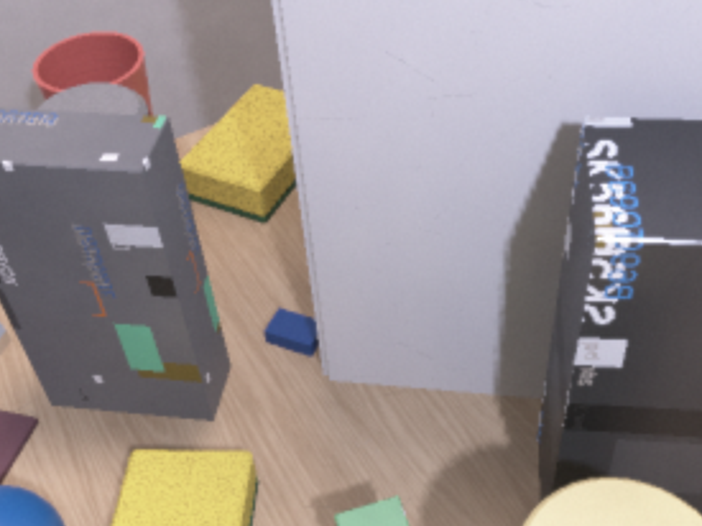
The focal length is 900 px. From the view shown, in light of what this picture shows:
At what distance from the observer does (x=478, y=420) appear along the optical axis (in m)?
0.489

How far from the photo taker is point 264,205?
23.38 inches

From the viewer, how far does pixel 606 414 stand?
1.154 feet

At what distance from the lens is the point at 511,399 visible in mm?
496

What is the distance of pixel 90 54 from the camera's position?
590 millimetres

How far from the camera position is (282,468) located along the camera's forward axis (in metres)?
0.477
